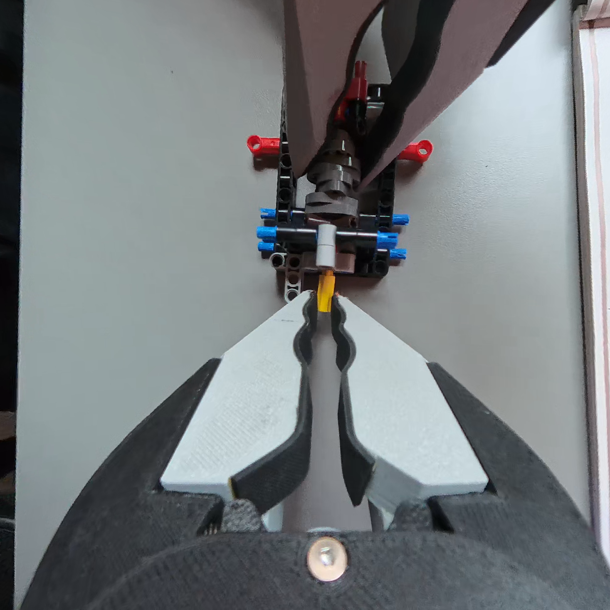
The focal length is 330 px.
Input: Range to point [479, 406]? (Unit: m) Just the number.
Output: 0.077
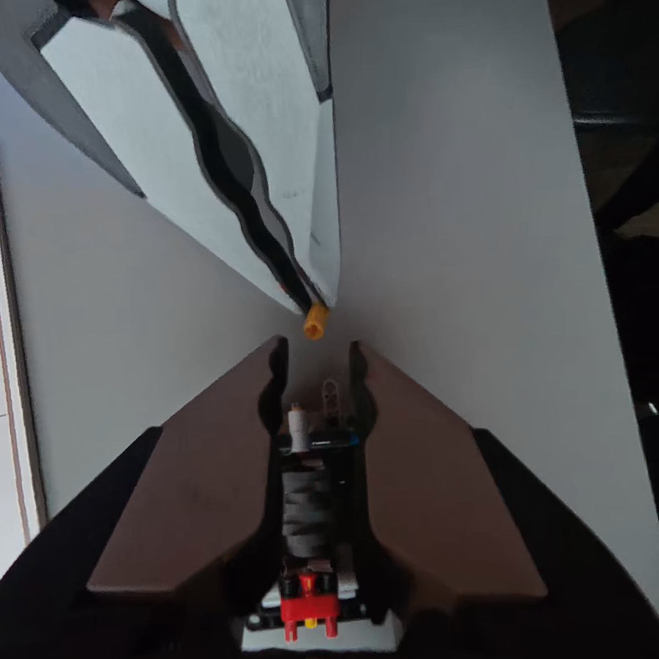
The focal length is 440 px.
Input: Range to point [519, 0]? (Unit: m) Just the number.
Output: 0.279
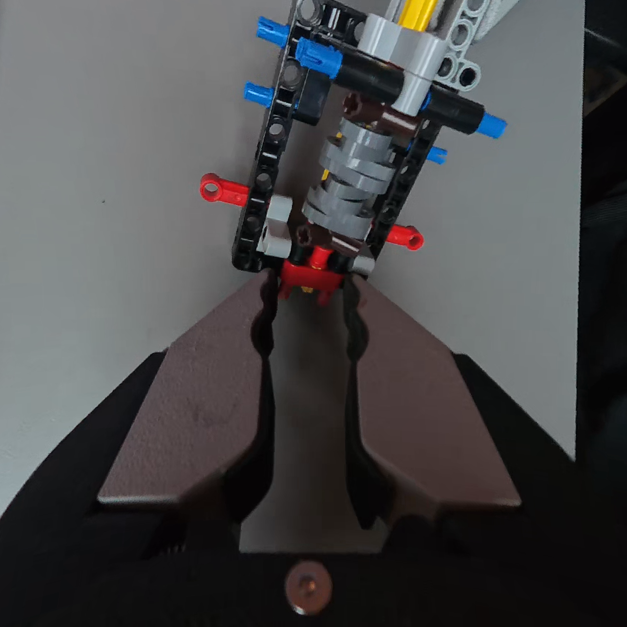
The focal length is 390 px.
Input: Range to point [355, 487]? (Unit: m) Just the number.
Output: 0.076
